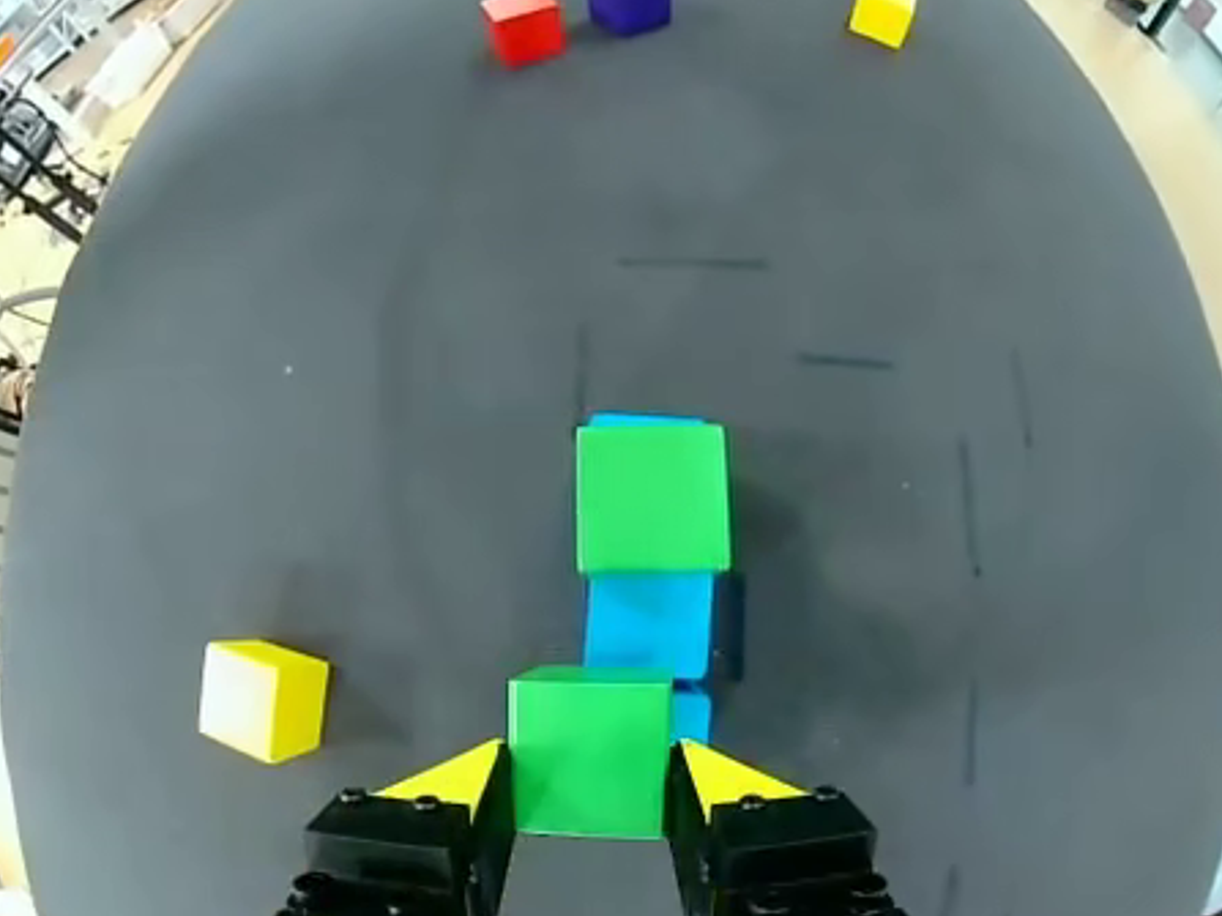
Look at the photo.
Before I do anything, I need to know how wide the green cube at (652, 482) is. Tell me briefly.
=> Around 2.9 centimetres across.
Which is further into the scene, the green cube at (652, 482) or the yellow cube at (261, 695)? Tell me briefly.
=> The yellow cube is the farther one.
